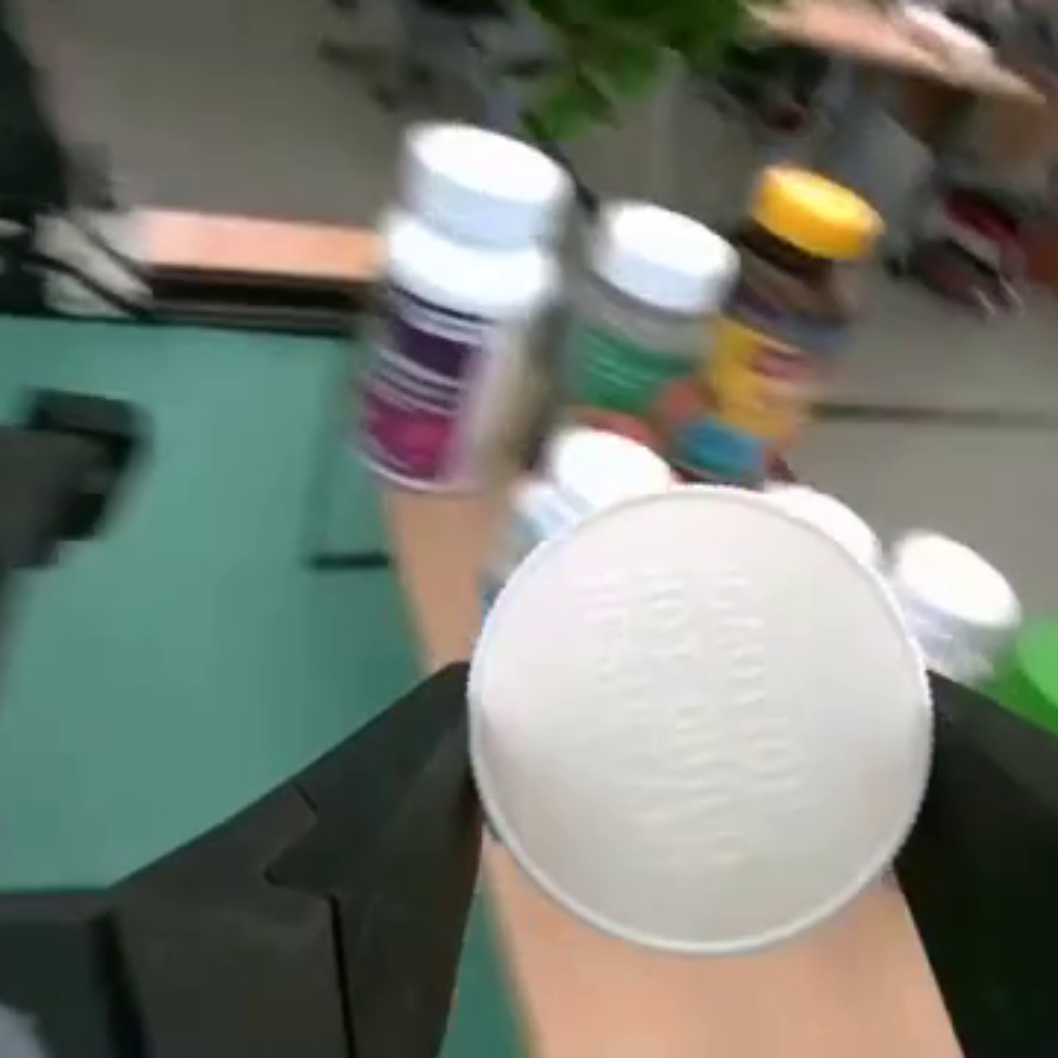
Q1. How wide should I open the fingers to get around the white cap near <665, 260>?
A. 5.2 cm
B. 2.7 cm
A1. A

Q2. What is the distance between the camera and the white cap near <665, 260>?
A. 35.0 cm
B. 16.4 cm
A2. A

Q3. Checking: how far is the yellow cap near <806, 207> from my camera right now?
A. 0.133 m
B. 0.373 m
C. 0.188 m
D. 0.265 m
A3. B

